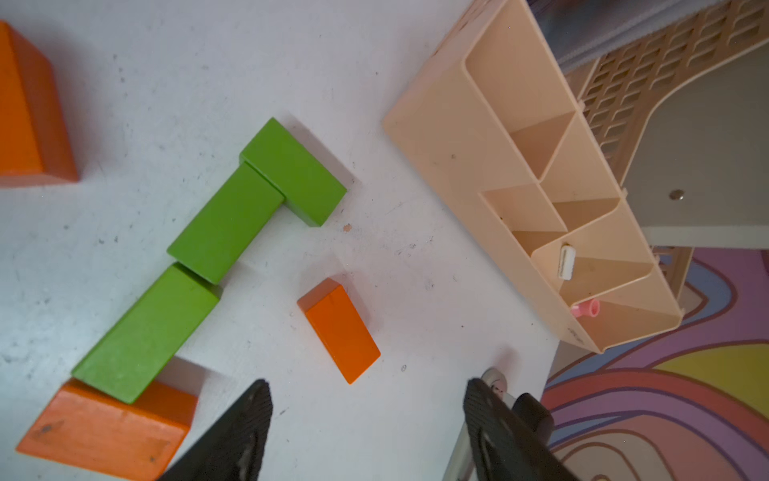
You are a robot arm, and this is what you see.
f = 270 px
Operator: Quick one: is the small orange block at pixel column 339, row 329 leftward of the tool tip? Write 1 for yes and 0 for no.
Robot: 1
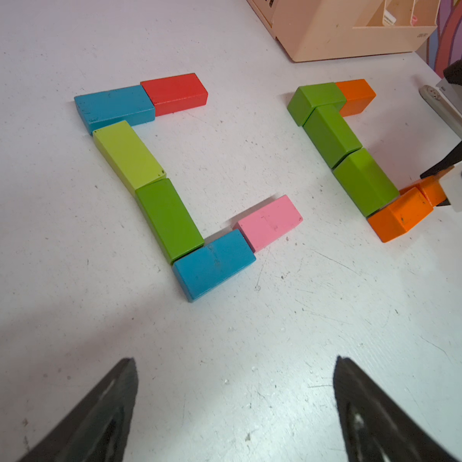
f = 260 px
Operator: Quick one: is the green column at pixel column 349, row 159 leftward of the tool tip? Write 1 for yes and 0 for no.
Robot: 0
